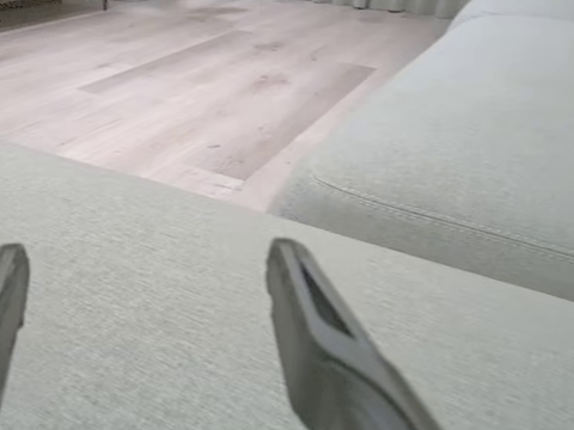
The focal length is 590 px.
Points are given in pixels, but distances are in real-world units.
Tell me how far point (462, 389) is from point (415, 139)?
39.4 centimetres

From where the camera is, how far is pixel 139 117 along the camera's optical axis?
1620 mm

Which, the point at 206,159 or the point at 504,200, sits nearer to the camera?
the point at 504,200

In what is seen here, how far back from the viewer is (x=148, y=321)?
27.6 centimetres

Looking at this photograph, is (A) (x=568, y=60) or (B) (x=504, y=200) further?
(A) (x=568, y=60)

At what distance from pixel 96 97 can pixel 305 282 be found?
69.83 inches

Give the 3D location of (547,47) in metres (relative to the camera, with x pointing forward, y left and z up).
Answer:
(1.078, -0.411, 0.274)

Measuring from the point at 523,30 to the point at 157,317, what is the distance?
1134 millimetres

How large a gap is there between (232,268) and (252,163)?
1.105 meters

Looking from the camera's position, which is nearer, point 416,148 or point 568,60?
point 416,148

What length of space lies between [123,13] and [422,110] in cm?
258.7

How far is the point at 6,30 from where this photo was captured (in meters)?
2.379

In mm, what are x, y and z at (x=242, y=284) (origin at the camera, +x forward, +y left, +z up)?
(321, 24, -38)

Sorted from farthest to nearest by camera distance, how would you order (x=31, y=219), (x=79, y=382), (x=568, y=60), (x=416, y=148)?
1. (x=568, y=60)
2. (x=416, y=148)
3. (x=31, y=219)
4. (x=79, y=382)

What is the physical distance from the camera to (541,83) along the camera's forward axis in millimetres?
857

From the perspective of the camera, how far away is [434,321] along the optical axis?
0.324 m

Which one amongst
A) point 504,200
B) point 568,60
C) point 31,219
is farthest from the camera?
point 568,60

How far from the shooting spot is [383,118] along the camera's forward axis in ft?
2.299

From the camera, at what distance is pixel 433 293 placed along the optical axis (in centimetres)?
35.6

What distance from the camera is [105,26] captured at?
8.507 ft

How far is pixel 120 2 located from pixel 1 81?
1.599 metres

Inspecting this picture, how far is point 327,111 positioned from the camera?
1.818 metres

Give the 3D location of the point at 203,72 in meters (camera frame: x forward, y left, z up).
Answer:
(2.086, 0.293, 0.509)
